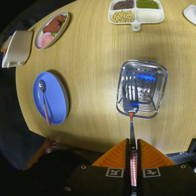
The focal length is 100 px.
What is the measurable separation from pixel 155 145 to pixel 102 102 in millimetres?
235

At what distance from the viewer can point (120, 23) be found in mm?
206

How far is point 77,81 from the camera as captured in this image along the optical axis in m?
0.32

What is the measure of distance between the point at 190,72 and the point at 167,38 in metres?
0.12

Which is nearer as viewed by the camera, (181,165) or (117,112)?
(181,165)

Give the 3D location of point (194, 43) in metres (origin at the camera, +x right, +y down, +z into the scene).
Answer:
(0.224, -0.166, 0.143)

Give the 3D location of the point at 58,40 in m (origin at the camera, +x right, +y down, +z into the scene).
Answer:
(-0.167, -0.230, 0.311)

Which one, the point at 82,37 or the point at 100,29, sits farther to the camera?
the point at 82,37

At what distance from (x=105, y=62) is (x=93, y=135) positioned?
0.912ft

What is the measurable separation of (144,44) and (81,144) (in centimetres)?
45.8

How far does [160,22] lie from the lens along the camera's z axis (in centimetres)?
16.7

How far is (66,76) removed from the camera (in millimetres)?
329

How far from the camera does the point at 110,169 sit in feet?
0.21

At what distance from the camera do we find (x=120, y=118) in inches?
11.45

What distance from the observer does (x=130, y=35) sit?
8.39 inches

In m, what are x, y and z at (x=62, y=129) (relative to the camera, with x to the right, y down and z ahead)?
(-0.162, 0.149, 0.418)

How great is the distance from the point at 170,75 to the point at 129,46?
135 mm

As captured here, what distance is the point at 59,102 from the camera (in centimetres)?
36.2

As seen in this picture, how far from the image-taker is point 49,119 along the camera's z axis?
0.40m

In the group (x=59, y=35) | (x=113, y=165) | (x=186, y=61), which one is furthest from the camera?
(x=59, y=35)

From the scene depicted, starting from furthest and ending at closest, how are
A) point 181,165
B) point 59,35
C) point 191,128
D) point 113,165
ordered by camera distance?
point 59,35 > point 191,128 > point 113,165 > point 181,165

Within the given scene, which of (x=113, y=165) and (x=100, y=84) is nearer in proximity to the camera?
(x=113, y=165)

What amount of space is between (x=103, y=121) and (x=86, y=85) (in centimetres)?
13.2
